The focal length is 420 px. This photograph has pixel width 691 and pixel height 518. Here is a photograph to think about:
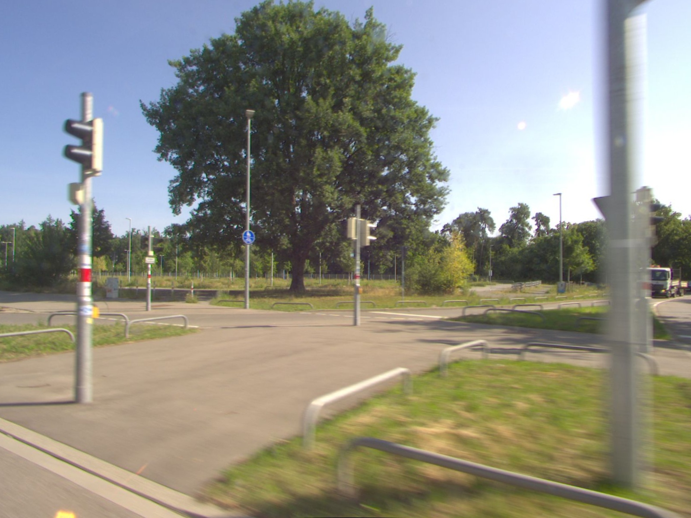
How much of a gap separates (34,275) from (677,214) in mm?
84137

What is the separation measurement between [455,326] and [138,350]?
8.88 metres

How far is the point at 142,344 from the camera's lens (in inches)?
351

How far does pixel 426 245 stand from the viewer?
34453 mm

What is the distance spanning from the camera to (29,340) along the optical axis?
29.0 feet

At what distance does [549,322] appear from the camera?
1376 centimetres

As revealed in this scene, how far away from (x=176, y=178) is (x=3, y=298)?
13241mm

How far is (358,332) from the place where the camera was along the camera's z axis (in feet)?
36.7

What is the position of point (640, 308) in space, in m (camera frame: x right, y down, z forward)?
(1.88, 0.30, 2.68)

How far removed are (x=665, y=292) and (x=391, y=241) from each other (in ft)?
83.7

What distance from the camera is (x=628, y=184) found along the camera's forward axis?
2.73 meters

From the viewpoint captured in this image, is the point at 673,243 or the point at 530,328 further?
the point at 673,243

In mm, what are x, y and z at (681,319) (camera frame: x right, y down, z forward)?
(13937, 2413, 17418)

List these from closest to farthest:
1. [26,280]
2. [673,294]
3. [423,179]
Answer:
[423,179] → [26,280] → [673,294]

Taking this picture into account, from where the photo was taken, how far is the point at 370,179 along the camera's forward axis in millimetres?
27858

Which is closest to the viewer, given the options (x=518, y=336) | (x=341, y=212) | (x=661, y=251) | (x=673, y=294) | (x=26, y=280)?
(x=518, y=336)

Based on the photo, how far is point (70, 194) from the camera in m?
4.88

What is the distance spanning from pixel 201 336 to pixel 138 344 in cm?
158

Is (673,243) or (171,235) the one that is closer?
(171,235)

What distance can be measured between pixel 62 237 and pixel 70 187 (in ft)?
102

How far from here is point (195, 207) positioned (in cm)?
3307

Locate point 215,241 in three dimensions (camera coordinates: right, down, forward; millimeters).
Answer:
(-10693, -1397, 35056)

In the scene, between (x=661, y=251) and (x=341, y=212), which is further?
(x=661, y=251)
